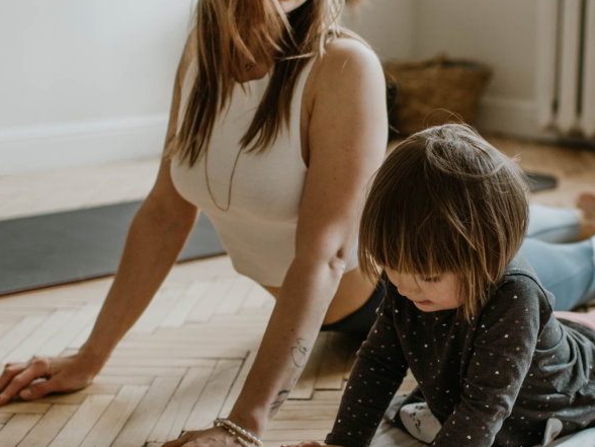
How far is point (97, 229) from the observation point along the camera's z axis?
3058 millimetres

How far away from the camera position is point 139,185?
3658 millimetres

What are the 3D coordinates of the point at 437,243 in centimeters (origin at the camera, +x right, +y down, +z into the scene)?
(17, 2, 131)

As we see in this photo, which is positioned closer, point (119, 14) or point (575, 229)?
point (575, 229)

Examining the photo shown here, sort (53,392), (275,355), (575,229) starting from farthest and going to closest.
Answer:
(575,229) → (53,392) → (275,355)

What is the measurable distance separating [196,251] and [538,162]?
1.60 meters

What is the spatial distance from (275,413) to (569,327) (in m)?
0.46

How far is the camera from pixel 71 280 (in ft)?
8.60

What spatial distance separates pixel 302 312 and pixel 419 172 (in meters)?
0.37

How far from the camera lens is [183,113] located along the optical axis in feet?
6.07

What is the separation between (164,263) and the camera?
1.91m

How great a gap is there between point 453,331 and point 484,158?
0.24m

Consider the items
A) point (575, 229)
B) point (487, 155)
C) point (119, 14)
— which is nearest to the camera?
point (487, 155)

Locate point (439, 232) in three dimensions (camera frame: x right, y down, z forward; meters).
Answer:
(0.17, 0.01, 1.31)

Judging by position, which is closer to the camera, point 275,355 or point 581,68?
point 275,355

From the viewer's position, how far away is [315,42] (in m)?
1.72

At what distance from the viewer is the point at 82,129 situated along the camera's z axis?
4007mm

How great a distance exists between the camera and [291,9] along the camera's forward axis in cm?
171

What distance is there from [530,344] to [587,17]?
8.99 ft

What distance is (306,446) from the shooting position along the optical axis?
1.57 meters

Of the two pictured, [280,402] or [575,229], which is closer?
[280,402]

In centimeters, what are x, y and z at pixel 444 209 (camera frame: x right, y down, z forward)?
(17, -2, 130)

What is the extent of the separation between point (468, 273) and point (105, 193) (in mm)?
2352
